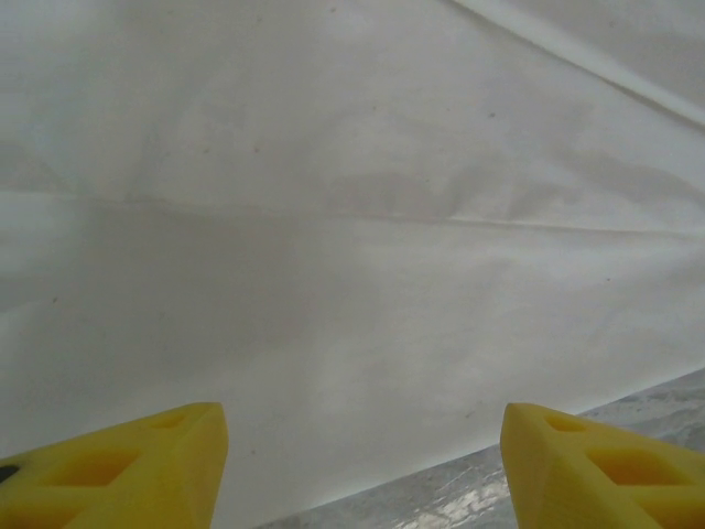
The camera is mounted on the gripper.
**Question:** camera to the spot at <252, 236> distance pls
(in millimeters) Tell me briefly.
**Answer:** Seen from the camera, the spot at <252, 236> lies at a depth of 185 millimeters.

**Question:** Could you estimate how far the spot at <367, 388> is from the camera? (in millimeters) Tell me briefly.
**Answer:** The spot at <367, 388> has a depth from the camera of 187 millimeters.

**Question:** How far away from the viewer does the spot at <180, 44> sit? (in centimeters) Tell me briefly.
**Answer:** Along the camera's viewing axis, the spot at <180, 44> is 19.1 centimeters out.

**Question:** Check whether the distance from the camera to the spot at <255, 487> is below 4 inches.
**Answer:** No.

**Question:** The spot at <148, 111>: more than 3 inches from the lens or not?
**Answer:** Yes.

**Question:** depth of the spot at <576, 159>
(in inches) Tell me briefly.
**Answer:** The camera is separated from the spot at <576, 159> by 9.4 inches.

